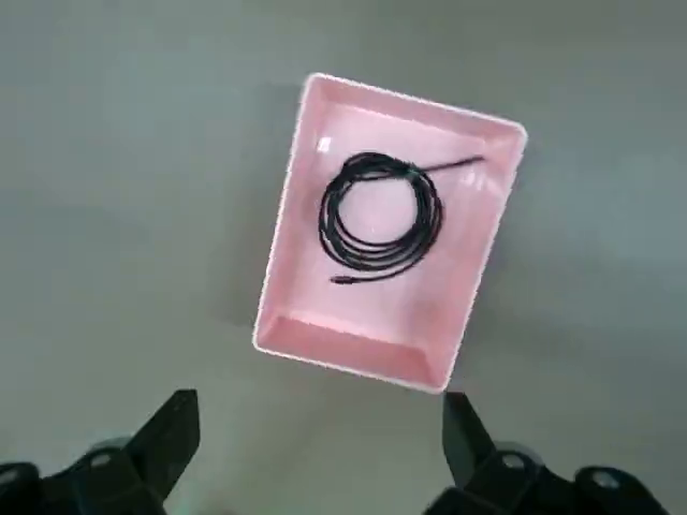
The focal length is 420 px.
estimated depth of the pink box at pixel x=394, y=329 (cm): 60.4
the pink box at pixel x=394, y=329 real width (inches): 9.8
